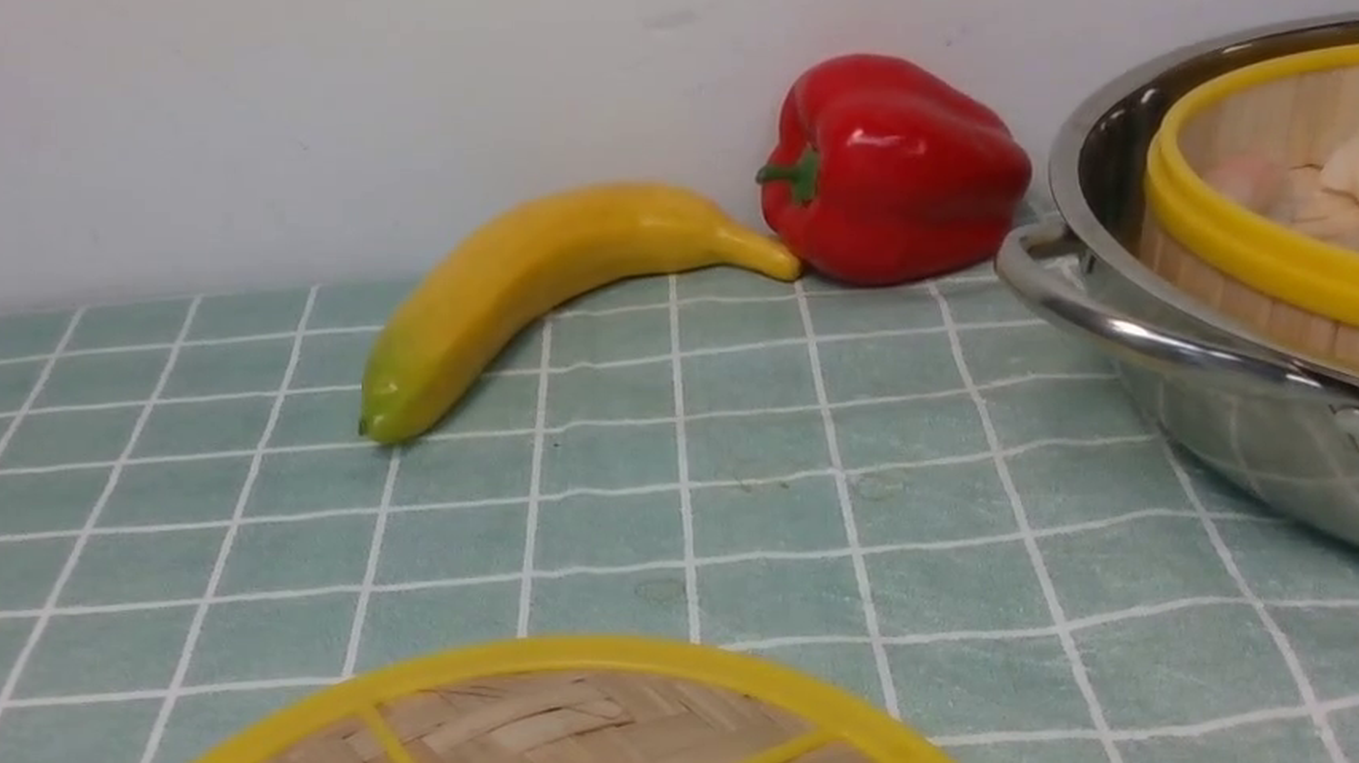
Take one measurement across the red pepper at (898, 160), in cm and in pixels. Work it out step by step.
True size ~ 7.7 cm
Edges: (838, 281), (939, 80)
Size in pixels = sqrt((939 - 838)**2 + (281 - 80)**2) = 225 px
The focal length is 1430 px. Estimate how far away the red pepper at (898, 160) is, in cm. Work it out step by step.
Depth = focal length * true size / size in pixels = 1430 * 7.7 / 225 = 48.9 cm
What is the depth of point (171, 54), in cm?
52.9
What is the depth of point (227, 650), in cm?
40.0
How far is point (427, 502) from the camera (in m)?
0.450
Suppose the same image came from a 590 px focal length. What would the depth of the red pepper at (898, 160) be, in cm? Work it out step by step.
Depth = focal length * true size / size in pixels = 590 * 7.7 / 225 = 20.2 cm
